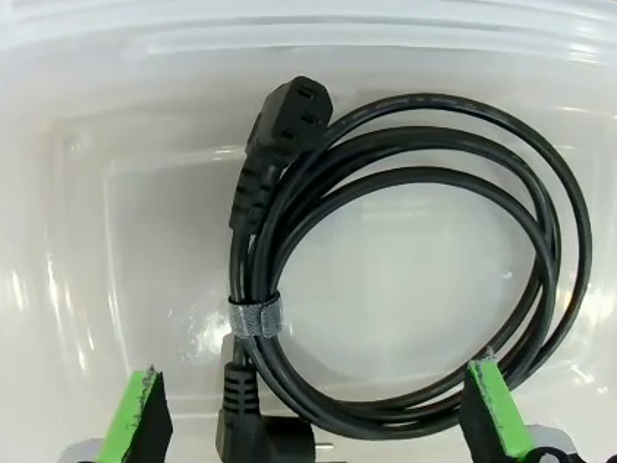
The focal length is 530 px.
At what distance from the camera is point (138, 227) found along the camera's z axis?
0.209m

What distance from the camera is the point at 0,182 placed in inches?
6.40

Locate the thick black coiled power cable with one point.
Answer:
(553, 236)

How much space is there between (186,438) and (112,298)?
0.255 feet

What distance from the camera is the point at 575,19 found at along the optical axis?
0.365 feet

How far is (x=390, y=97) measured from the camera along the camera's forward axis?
0.204 metres

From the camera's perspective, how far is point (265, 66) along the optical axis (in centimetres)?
19.2

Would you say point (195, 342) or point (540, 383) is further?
point (540, 383)

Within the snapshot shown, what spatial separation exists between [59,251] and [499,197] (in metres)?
0.183

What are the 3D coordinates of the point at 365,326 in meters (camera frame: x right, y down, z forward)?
(0.026, 0.043, 0.238)

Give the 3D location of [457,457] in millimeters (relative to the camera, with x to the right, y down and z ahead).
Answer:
(75, 115, 245)

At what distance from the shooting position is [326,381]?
9.53 inches

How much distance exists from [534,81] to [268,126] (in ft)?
0.407

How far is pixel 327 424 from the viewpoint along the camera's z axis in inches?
8.47

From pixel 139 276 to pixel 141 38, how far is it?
0.118m

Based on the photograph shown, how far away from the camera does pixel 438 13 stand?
0.113m

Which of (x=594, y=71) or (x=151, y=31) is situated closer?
(x=151, y=31)

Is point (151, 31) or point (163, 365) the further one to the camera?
point (163, 365)
